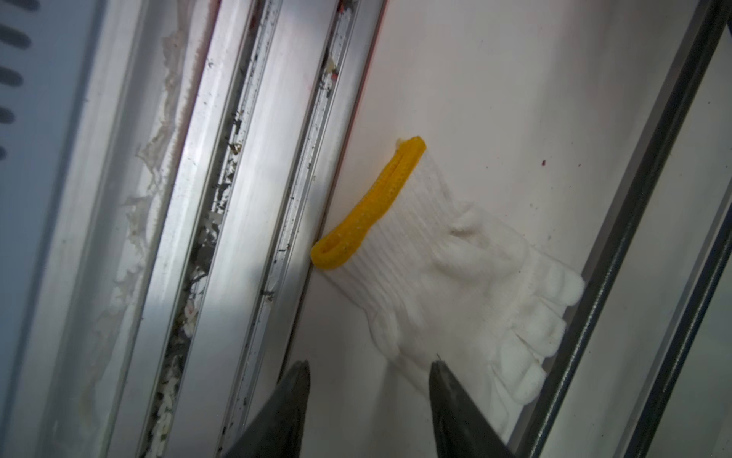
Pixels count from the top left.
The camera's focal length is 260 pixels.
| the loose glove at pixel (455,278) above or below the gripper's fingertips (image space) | above |
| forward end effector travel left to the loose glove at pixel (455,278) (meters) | 0.061 |
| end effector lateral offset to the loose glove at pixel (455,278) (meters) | 0.051 right |
